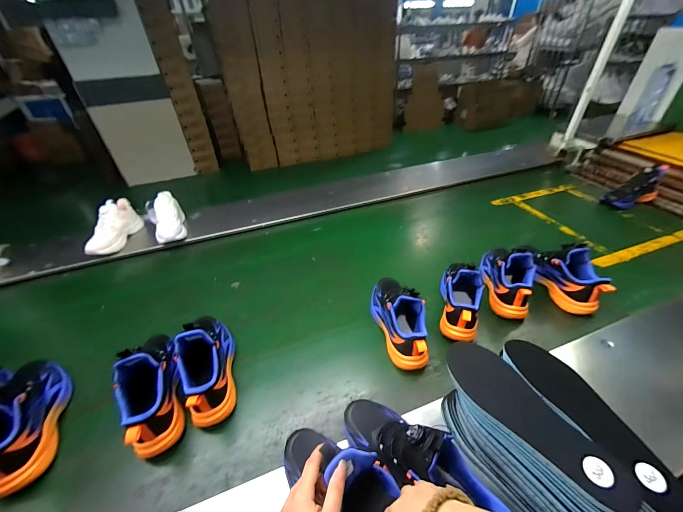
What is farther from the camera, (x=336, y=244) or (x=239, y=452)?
(x=336, y=244)

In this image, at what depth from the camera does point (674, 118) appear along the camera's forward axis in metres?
1.63

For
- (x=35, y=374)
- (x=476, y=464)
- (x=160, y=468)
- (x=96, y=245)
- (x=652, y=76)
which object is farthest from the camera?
(x=652, y=76)

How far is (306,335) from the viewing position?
0.73 meters

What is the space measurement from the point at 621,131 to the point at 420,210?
5.376 ft

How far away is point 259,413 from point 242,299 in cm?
33.7

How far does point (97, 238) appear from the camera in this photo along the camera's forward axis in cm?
100.6

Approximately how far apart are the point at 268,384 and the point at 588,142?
76.80 inches

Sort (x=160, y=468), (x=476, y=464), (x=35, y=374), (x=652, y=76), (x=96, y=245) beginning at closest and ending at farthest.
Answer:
(x=476, y=464) < (x=160, y=468) < (x=35, y=374) < (x=96, y=245) < (x=652, y=76)

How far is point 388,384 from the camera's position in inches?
24.81

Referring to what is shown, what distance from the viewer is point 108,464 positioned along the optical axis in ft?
1.82

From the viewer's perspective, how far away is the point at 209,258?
3.592 ft

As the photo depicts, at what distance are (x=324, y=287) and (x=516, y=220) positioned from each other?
0.83 metres

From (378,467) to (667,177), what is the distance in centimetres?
173.7

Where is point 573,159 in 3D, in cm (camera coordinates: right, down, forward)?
(127.1, -52.7, 159.1)

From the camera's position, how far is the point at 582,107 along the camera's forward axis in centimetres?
146.9

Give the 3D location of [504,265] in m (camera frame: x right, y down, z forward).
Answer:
(0.415, 0.025, 0.736)

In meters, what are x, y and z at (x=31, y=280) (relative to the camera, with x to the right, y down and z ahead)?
(-1.061, 0.082, 0.993)

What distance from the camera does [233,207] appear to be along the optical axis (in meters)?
1.70

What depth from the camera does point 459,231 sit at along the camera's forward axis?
44.89 inches

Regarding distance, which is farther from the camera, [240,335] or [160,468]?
[240,335]

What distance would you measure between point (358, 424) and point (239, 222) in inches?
58.34

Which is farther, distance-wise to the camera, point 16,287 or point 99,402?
point 16,287
